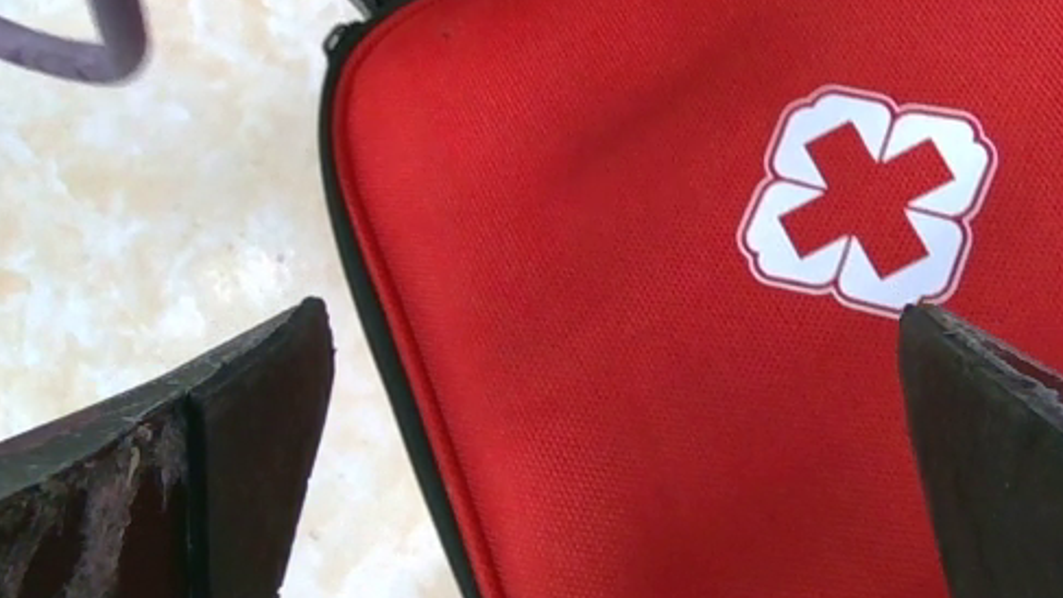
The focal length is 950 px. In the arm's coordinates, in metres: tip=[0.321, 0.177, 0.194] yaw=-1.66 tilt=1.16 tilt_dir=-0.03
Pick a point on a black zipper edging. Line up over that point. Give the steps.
Black zipper edging: pixel (345, 38)
Spot straight below the gripper: (670, 379)
Gap right in the picture ~ -0.093 m
Gap up in the picture ~ 0.099 m
Picture right, in the arm's axes = (cos(yaw), sin(yaw)) = (cos(-1.66), sin(-1.66)) = (-0.089, -0.996)
Picture up, in the arm's axes = (-sin(yaw), cos(yaw)) = (0.996, -0.089)
Move = gap right * picture right + gap up * picture up = -0.093 * (-0.089, -0.996) + 0.099 * (0.996, -0.089) = (0.107, 0.084) m
Goal = tip + move = (0.321, 0.177) + (0.107, 0.084) = (0.428, 0.261) m
Distance to move = sqrt(0.107**2 + 0.084**2) = 0.136 m
Lined up before moving (within 0.02 m)? 0.136 >= 0.02, so no
